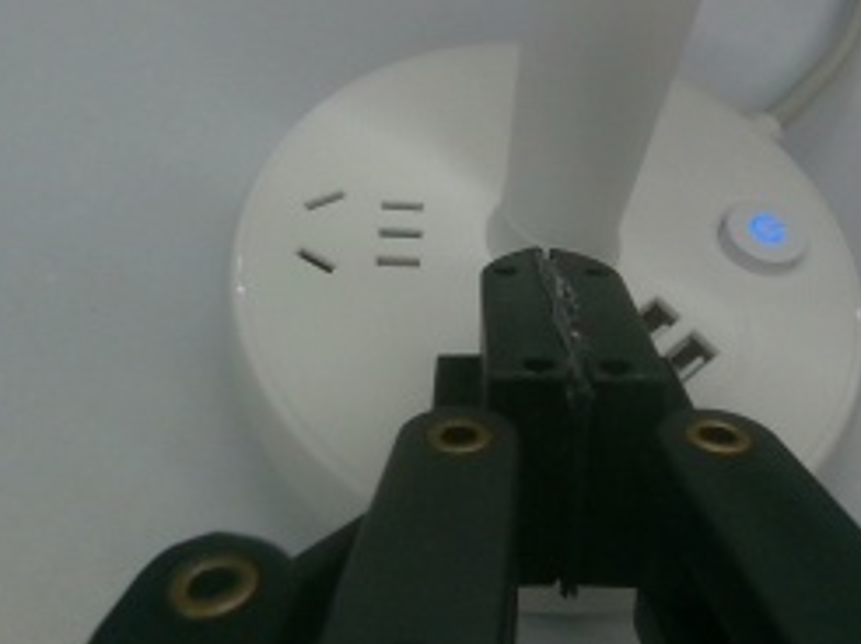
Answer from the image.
### hey, quick one: which side does the round button need to scoot toward to be centred horizontally in the picture?
A) right
B) left
B) left

### With fingers that open to 30 mm, is the round button narrow enough for the gripper to close around it?
A) Yes
B) No
A) Yes

